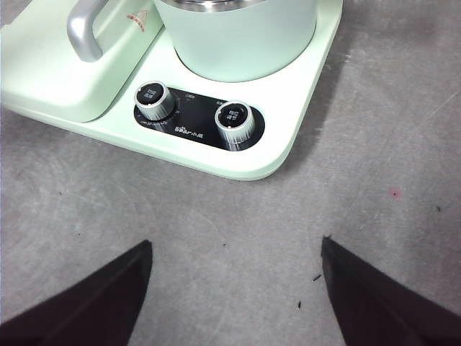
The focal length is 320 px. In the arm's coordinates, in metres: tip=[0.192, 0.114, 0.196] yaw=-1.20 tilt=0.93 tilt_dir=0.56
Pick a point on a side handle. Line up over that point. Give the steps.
Side handle: at (83, 14)
Where the gripper would land: (285, 313)
Offset right in the image ≈ -0.152 m
Offset up in the image ≈ 0.235 m
Image right, in the arm's axes = (cos(yaw), sin(yaw)) = (cos(-1.20), sin(-1.20)) = (0.362, -0.932)
Image up, in the arm's axes = (-sin(yaw), cos(yaw)) = (0.932, 0.362)
Move = offset right · image right + offset up · image up = -0.152 · (0.362, -0.932) + 0.235 · (0.932, 0.362) = (0.164, 0.227) m
Goal = tip + move = (0.192, 0.114) + (0.164, 0.227) = (0.356, 0.341) m
Distance to move = √(0.164² + 0.227²) = 0.280 m
Lined up already (within 0.02 m)? 0.280 ≥ 0.02, so no
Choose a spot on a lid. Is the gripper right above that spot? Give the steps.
Lid: at (50, 78)
Where the gripper would land: (285, 313)
Offset right in the image ≈ -0.205 m
Offset up in the image ≈ 0.202 m
Image right, in the arm's axes = (cos(yaw), sin(yaw)) = (cos(-1.20), sin(-1.20)) = (0.362, -0.932)
Image up, in the arm's axes = (-sin(yaw), cos(yaw)) = (0.932, 0.362)
Move = offset right · image right + offset up · image up = -0.205 · (0.362, -0.932) + 0.202 · (0.932, 0.362) = (0.114, 0.264) m
Goal = tip + move = (0.192, 0.114) + (0.114, 0.264) = (0.306, 0.378) m
Distance to move = √(0.114² + 0.264²) = 0.288 m
Lined up (within 0.02 m)? 0.288 ≥ 0.02, so no
